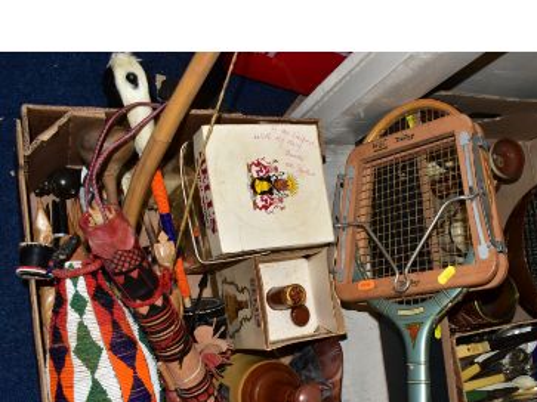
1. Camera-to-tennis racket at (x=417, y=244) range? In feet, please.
4.8
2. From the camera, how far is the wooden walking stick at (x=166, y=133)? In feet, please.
4.4
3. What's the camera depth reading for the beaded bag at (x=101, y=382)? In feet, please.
4.4
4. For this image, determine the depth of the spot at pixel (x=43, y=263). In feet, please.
4.4
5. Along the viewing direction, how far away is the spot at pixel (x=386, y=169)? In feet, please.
5.0
